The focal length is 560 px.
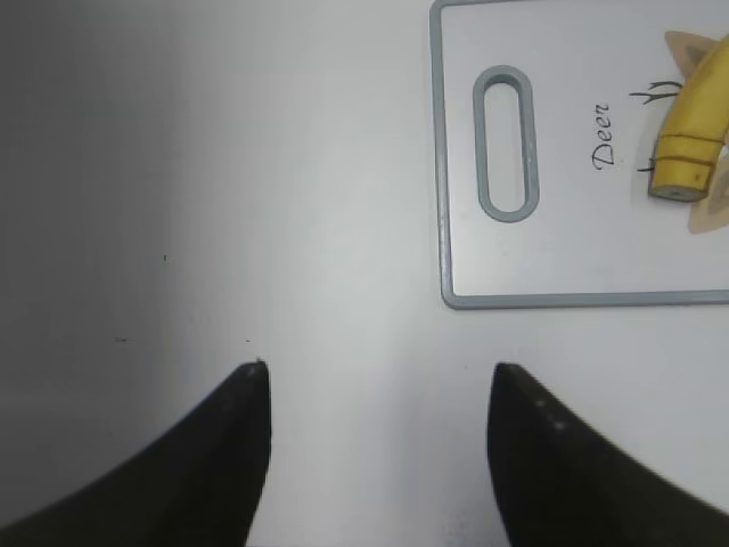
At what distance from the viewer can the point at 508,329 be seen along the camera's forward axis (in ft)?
1.21

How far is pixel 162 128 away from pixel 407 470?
0.30m

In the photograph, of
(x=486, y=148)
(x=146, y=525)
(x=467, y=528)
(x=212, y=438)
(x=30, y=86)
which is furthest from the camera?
(x=30, y=86)

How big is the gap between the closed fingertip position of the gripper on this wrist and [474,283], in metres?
0.26

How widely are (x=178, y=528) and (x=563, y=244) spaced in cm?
33.8

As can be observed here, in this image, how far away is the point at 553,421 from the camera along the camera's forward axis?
0.09 metres

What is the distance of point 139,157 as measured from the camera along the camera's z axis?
414 millimetres

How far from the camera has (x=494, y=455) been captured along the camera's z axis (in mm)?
115

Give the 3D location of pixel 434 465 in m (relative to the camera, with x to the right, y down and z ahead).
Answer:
(0.042, 0.134, 0.358)

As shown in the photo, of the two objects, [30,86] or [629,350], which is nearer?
[629,350]

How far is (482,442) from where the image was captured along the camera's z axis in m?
0.36

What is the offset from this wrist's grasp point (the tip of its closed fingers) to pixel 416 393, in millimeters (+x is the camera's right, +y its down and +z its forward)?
(29, 58, 247)

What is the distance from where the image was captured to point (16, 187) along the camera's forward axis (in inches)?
16.53

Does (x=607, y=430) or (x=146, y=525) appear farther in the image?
(x=607, y=430)

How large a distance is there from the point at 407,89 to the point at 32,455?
36.2 cm

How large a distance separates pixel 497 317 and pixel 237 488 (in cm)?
29.4

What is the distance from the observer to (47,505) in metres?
0.38

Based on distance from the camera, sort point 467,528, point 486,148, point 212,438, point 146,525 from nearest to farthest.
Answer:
point 146,525 < point 212,438 < point 467,528 < point 486,148

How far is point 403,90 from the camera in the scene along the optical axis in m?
0.40

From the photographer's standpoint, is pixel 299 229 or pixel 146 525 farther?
pixel 299 229

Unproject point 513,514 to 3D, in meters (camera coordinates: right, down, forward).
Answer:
(0.026, 0.047, 0.103)

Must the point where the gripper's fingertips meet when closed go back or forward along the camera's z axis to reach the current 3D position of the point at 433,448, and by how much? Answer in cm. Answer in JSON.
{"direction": "forward", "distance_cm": 24.0}

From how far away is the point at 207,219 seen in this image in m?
0.40

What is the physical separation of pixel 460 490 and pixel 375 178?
0.21 metres

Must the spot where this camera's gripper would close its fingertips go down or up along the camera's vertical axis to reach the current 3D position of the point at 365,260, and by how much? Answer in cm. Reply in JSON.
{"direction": "up", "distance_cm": 2.9}

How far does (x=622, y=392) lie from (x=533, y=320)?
2.71 inches

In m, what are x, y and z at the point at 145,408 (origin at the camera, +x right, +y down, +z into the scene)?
(-0.152, 0.104, 0.382)
